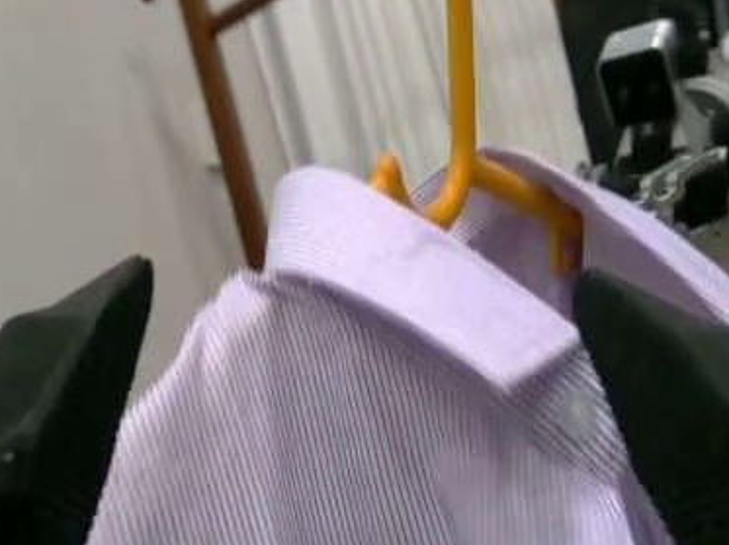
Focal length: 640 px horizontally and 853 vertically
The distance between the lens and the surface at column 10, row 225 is 68 cm.
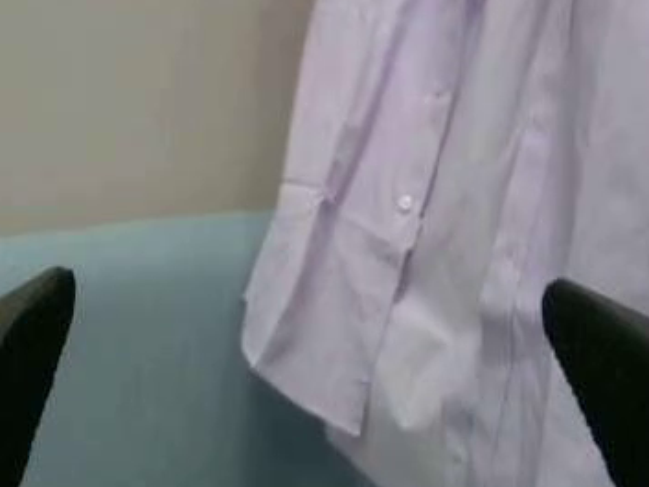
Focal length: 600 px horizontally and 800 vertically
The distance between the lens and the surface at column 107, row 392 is 58 cm.
